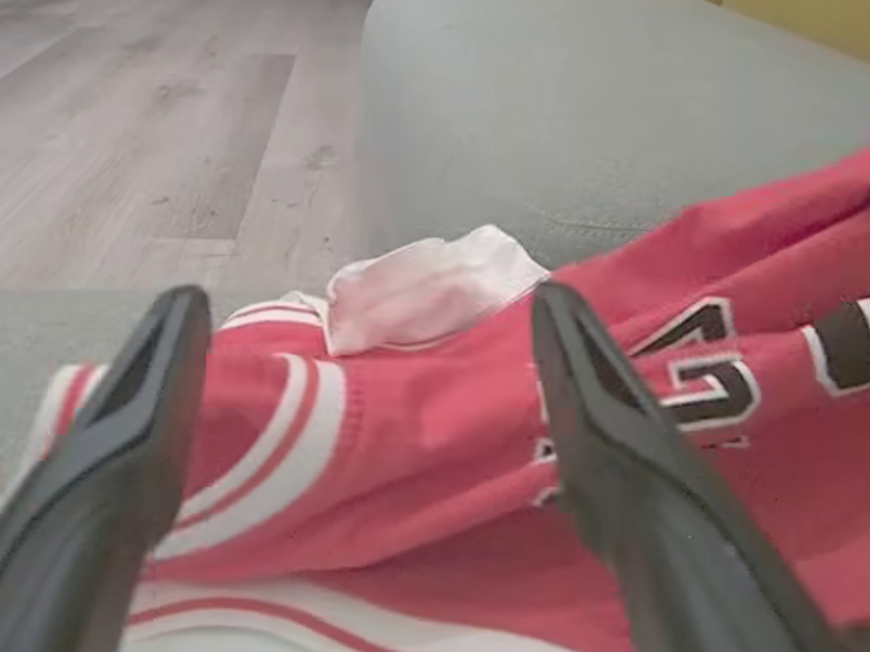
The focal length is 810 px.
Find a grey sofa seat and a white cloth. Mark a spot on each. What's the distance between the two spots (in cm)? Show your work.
Grey sofa seat: pixel (581, 99), depth ~ 71.8 cm
White cloth: pixel (411, 294), depth ~ 30.6 cm
Difference in the image plane ~ 22.9 cm
Depth difference = 71.8 - 30.6 = 41.2 cm
Total distance = sqrt(difference in the image plane**2 + depth difference**2) = sqrt(22.9**2 + 41.2**2) = 47.1 cm
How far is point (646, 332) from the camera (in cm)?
23.7
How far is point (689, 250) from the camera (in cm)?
26.8
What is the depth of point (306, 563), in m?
0.202
